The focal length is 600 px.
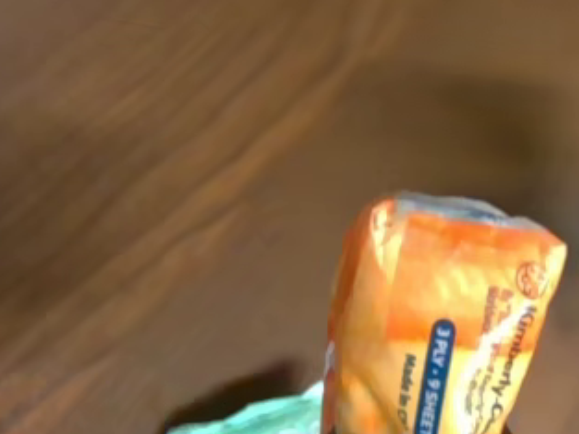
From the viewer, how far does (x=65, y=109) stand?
336 millimetres

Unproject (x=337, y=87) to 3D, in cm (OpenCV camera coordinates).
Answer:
(3.2, -8.3, 38.8)

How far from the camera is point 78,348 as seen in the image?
0.295 metres

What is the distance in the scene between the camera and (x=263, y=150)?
0.357 meters

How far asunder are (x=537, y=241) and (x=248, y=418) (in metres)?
0.235

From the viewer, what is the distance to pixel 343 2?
415mm

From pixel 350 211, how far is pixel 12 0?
0.692 ft

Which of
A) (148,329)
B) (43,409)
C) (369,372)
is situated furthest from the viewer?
(148,329)

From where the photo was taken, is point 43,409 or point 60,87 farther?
point 60,87

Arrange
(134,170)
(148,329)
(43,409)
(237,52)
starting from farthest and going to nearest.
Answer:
(237,52) > (134,170) > (148,329) > (43,409)

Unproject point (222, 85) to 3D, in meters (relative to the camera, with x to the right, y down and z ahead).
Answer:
(-0.037, -0.076, 0.366)

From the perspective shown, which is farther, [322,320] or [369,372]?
[322,320]

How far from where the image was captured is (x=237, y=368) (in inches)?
12.16

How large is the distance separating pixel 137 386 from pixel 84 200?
0.096 meters

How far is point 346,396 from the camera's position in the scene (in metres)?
0.073

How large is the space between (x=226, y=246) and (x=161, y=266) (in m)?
0.034

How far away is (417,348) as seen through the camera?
6.8cm

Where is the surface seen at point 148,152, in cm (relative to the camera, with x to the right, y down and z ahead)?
(-7.2, -3.4, 33.9)

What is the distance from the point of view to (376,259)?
0.070 metres

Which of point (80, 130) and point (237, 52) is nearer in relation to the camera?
point (80, 130)

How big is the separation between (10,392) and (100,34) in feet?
0.632

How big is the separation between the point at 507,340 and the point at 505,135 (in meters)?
0.381

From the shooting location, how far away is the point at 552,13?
1.569 ft
